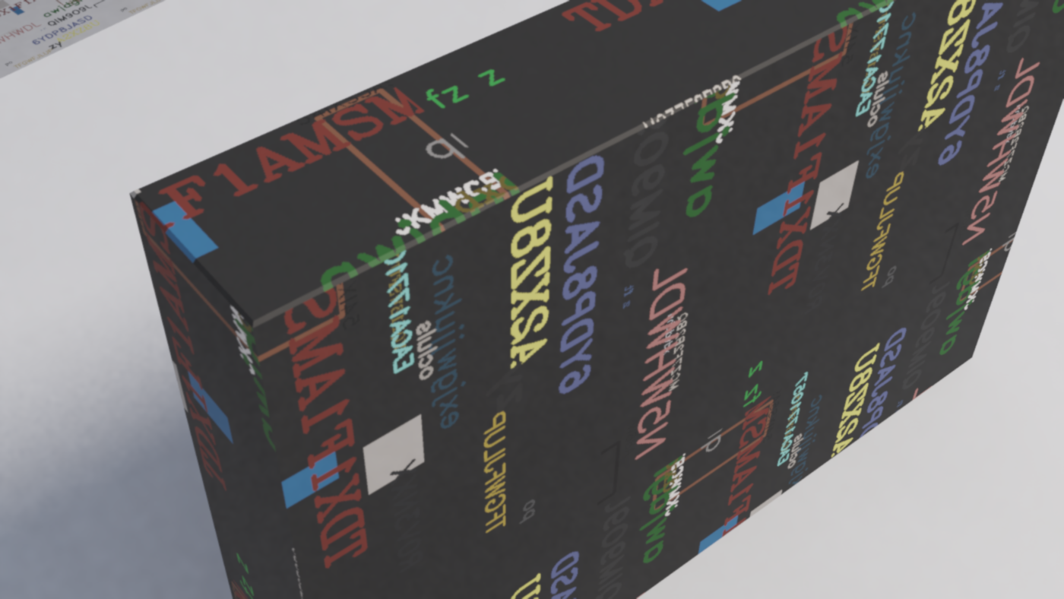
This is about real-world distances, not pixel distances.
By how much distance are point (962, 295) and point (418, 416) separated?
247mm

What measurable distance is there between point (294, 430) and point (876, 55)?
17.2cm

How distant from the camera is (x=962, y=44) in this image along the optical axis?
0.365 meters

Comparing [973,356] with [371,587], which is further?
[973,356]

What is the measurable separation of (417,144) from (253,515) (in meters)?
0.096

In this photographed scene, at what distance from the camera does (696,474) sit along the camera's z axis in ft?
1.354

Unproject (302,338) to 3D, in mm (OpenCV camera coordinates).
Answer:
(-44, 7, 259)

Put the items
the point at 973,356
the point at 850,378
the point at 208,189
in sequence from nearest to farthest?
the point at 208,189
the point at 850,378
the point at 973,356

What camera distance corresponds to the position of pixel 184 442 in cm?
48.2

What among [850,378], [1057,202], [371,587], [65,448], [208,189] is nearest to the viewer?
[208,189]

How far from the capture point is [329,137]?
11.32 inches

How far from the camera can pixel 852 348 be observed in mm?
435

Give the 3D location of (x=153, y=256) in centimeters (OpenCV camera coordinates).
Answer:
(-7.9, -0.9, 28.2)

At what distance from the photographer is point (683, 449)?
39.7 centimetres

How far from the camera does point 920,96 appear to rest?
0.367 metres

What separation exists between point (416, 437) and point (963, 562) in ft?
0.756

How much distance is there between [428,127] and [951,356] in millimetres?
279

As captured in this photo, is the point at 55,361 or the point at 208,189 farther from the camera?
the point at 55,361

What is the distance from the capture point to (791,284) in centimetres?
38.1

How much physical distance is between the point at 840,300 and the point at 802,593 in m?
0.101

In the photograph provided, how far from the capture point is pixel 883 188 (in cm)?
38.4

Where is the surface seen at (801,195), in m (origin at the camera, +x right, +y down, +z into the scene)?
(0.070, -0.027, 0.355)

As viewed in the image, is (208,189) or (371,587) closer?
(208,189)
